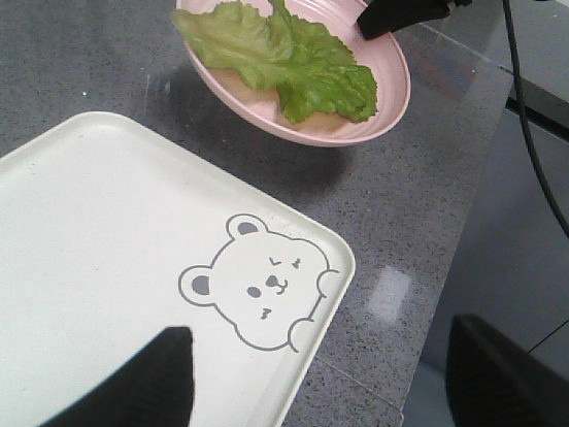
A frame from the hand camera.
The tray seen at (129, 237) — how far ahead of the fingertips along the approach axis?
The tray seen at (129, 237) is 23.9 cm ahead.
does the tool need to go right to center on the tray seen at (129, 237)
no
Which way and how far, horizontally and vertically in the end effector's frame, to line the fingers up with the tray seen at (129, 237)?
The gripper should go 12.9 cm to the left and 7.0 cm down.
